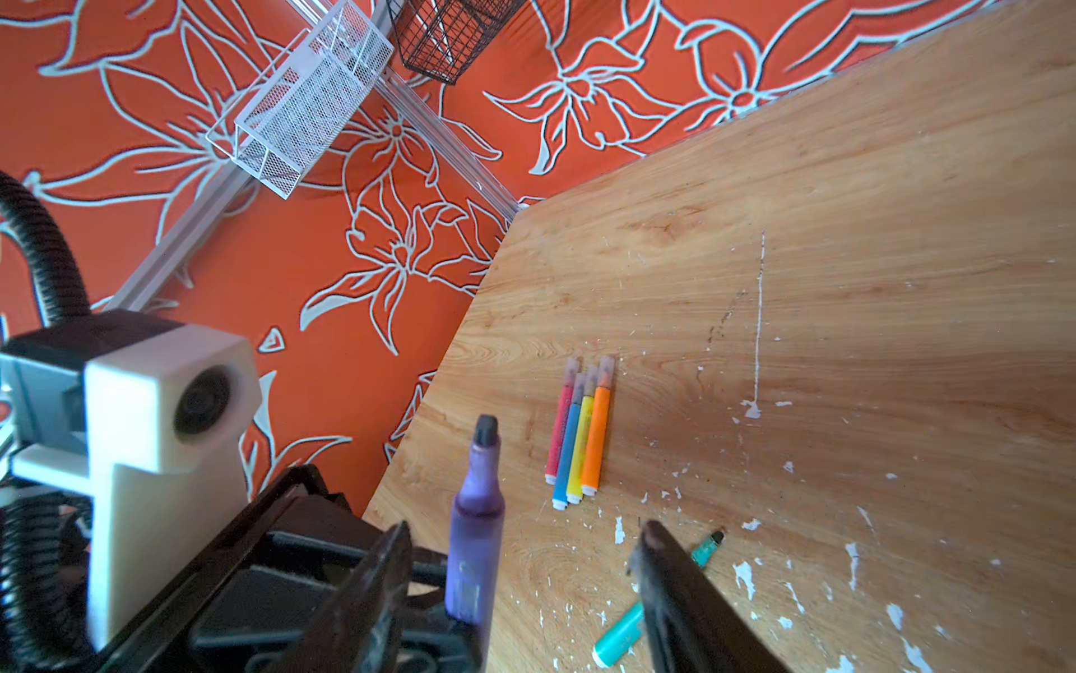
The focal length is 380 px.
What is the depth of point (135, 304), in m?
0.500
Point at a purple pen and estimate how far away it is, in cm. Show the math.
Pixel: (474, 525)
Edges: (450, 538), (501, 544)
Span in pixels = √((501 − 450)² + (544 − 538)²) = 51 px
Physical span ≈ 1.4 cm
Distance = focal length × physical span ÷ span in pixels = 380 × 1.4 ÷ 51 = 10.4 cm
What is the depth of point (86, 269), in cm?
48.8
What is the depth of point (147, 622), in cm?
11.3
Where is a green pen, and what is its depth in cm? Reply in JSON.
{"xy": [620, 632], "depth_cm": 26.4}
